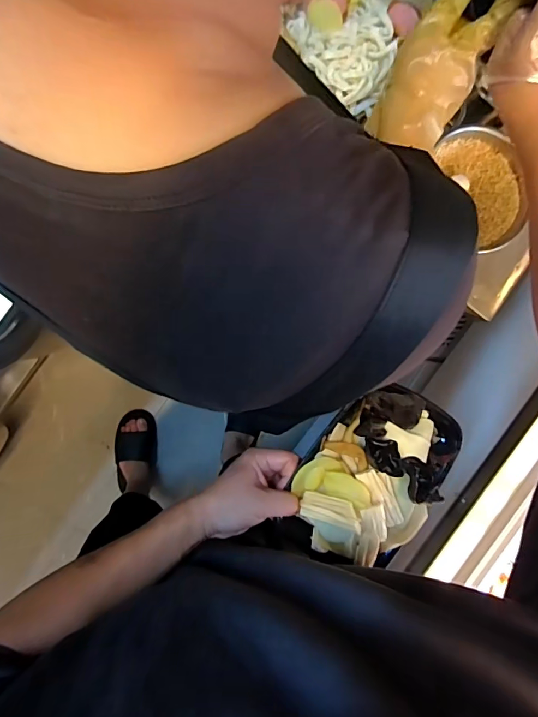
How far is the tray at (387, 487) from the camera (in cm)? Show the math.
Opposite edges: (430, 402), (315, 552)
Real size ≈ 20.3 cm
Apparent size = √((430 − 315)² + (552 − 402)²) = 189 px
Focal length ≈ 430 px
Depth = focal length × real size ÷ apparent size = 430 × 20.3 ÷ 189 = 46.2 cm
